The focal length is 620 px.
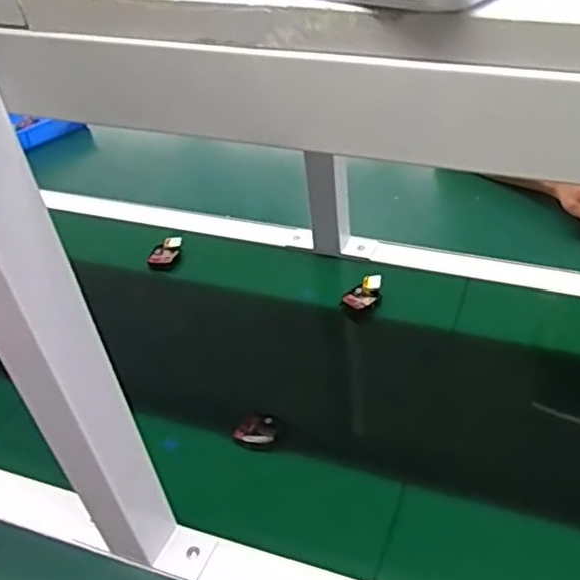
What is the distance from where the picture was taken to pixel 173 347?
844 millimetres

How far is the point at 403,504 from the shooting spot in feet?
1.741

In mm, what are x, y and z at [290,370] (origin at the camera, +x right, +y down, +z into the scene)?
(6, 114, 887)

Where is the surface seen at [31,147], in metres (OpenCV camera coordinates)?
(-0.432, -0.244, 1.133)

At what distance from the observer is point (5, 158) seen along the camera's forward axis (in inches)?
12.44

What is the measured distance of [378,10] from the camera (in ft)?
0.707

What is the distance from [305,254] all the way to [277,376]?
0.589ft

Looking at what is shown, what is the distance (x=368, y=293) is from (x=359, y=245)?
0.099 meters

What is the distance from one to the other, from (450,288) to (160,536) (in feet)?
1.369

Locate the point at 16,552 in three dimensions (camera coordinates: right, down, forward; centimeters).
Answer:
(-21.4, 21.1, 53.0)

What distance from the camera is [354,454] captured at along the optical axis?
957mm

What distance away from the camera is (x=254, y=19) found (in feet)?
0.776

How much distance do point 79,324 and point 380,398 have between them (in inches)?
24.84

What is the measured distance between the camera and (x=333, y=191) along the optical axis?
2.539 ft

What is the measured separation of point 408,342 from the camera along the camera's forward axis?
36.90 inches

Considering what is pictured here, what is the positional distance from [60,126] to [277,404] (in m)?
0.646

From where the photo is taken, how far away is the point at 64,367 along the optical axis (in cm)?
39.3

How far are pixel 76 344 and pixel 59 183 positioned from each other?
30.32 inches
